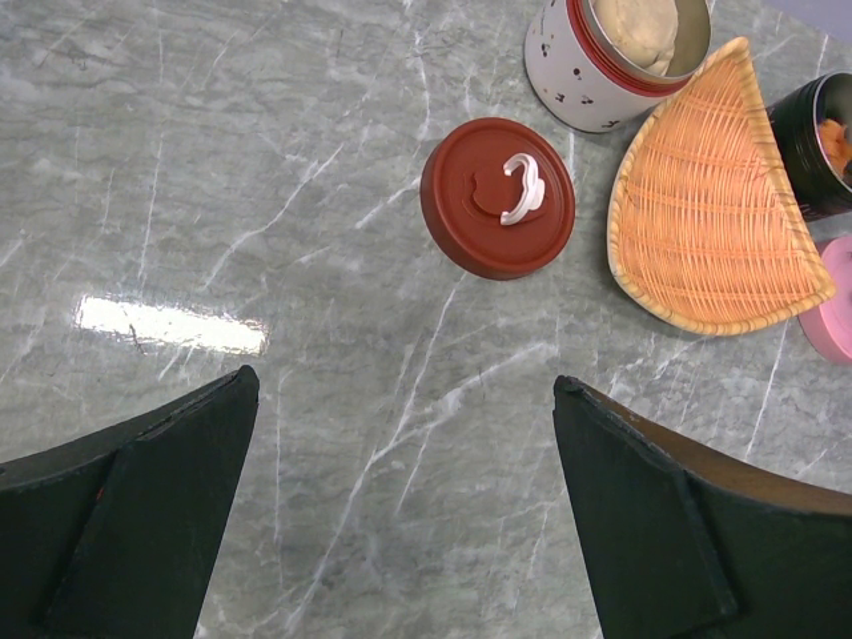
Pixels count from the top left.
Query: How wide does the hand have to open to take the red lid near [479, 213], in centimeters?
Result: The red lid near [479, 213]: about 11.3 cm.
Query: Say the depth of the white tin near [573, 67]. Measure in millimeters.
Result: Maybe 360 mm.
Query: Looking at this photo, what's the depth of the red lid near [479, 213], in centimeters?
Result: Estimated at 35.9 cm.
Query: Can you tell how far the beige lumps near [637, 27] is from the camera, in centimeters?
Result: Looks like 33.0 cm.
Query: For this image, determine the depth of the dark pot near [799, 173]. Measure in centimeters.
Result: Its depth is about 43.5 cm.
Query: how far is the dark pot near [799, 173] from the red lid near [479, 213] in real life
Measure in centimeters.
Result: 29.3 cm or so.
